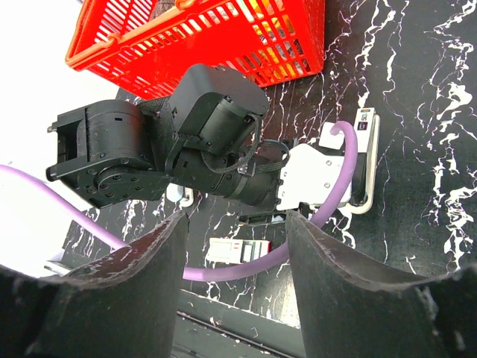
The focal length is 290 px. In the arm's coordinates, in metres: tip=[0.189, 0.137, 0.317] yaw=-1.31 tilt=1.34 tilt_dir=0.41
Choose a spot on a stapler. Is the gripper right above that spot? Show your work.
Stapler: at (366, 158)
Going straight down, the gripper lands at: (363, 276)
Error right in the picture ≈ 0.038 m
Error up in the picture ≈ 0.141 m
Picture right, in the arm's axes = (cos(yaw), sin(yaw)) = (cos(-1.31), sin(-1.31)) = (0.258, -0.966)
Picture up, in the arm's axes = (-sin(yaw), cos(yaw)) = (0.966, 0.258)
Move = error right × picture right + error up × picture up = 0.038 × (0.258, -0.966) + 0.141 × (0.966, 0.258) = (0.146, 0.000) m
New position = tip + move = (0.189, 0.137) + (0.146, 0.000) = (0.335, 0.137) m
Length of the move = √(0.146² + 0.000²) = 0.146 m
Lined up (within 0.02 m)? 0.146 ≥ 0.02, so no
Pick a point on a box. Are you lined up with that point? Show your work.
Box: at (238, 251)
Going straight down, the gripper lands at: (363, 276)
Error right in the picture ≈ -0.184 m
Error up in the picture ≈ 0.050 m
Picture right, in the arm's axes = (cos(yaw), sin(yaw)) = (cos(-1.31), sin(-1.31)) = (0.258, -0.966)
Picture up, in the arm's axes = (-sin(yaw), cos(yaw)) = (0.966, 0.258)
Move = error right × picture right + error up × picture up = -0.184 × (0.258, -0.966) + 0.050 × (0.966, 0.258) = (0.001, 0.191) m
New position = tip + move = (0.189, 0.137) + (0.001, 0.191) = (0.190, 0.328) m
Length of the move = √(0.001² + 0.191²) = 0.191 m
Lined up (within 0.02 m)? 0.191 ≥ 0.02, so no
